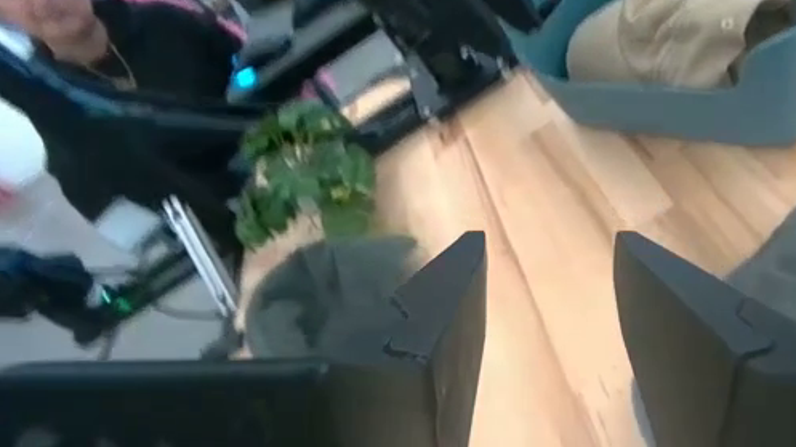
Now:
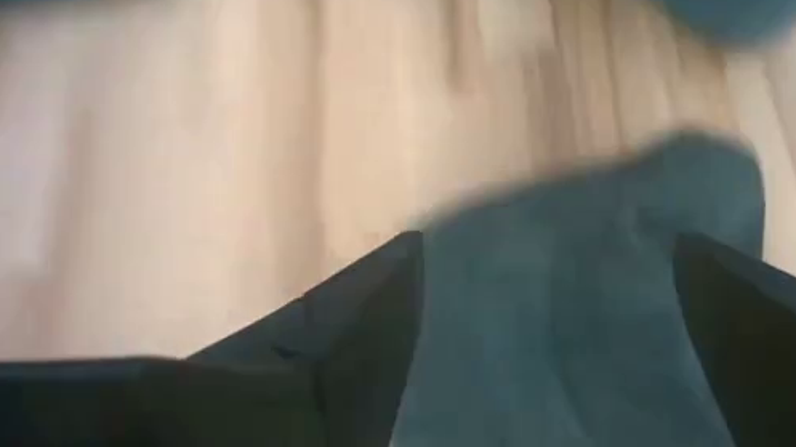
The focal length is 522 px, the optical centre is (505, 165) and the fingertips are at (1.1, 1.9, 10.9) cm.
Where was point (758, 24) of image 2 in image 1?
out of view
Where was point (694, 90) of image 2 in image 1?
[791, 180]
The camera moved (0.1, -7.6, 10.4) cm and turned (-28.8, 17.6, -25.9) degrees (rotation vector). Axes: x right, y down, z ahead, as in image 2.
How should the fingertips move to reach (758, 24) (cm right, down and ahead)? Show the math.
Match in image 1: out of view, so can't triangulate
Depth ~ 27.1 cm
Right of the camera ~ 13.3 cm
Down from the camera ~ -7.4 cm
From the fingertips = (right, down, depth) - fingertips = (13.3, -7.4, 27.1) - (1.1, 1.9, 10.9) = (12.2, -9.3, 16.2) cm
Would closing now pinch that exact spot? no
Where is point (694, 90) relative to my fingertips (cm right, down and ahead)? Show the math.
Match in image 1: (791, 180)
Lens distortion: small
Corrected for the turn = (791, 180) rotated by (28.8, -17.6, 25.9) degrees = (645, 9)
Shift in y = 9 - 90 = -81 px
Pixels from centre = 9 - 165 = -156 px
Depth = (focal length * move down - pixels from centre * move ahead) / shift = (522 * (-7.6) - (-156) * 10.4) / (-81) = (-3967.2 - (-1622.4)) / (-81) = -2344.8 / (-81) = 28.9 cm
Right of the camera = (x - centre x) * depth / focal length = (694 - 505) * 28.9 / 522 = 10.5 cm
Down from the camera = (y - centre y) * depth / focal length = (90 - 165) * 28.9 / 522 = -4.2 cm
From the fingertips = (right, down, depth) - fingertips = (10.5, -4.2, 28.9) - (1.1, 1.9, 10.9) = (9.4, -6.1, 18.0) cm
Would closing now pinch that exact spot? no
